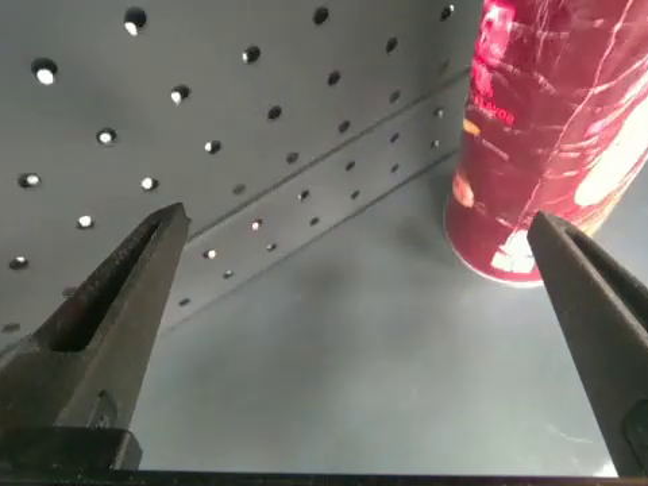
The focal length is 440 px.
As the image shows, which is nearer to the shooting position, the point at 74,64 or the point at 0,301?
the point at 74,64

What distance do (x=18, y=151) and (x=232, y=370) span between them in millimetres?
127

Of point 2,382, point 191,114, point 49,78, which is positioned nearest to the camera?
point 2,382

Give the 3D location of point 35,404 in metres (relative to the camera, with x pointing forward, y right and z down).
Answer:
(0.069, -0.045, 0.026)

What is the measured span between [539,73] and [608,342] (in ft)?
0.27

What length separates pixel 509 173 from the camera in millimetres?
165

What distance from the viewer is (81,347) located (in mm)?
84

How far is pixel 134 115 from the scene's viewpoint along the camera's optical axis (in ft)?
0.42

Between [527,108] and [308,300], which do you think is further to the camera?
[308,300]

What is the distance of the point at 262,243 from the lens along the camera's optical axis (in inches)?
8.19

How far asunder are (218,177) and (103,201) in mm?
40

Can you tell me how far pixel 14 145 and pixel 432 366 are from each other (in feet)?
0.57

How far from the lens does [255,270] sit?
0.724 ft

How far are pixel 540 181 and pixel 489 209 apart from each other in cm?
2.6

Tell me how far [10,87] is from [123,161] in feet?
0.12

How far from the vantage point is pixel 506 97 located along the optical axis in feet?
0.47

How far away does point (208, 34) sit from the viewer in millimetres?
123

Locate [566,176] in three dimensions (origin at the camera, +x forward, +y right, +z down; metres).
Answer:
(0.157, 0.087, -0.024)

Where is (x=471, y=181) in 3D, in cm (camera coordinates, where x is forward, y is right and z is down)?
(18.3, 6.1, -2.5)

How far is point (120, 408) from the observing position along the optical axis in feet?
0.29

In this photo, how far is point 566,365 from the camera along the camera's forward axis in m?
0.19

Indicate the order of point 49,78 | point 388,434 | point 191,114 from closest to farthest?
point 49,78
point 191,114
point 388,434

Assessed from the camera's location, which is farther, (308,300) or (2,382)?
(308,300)
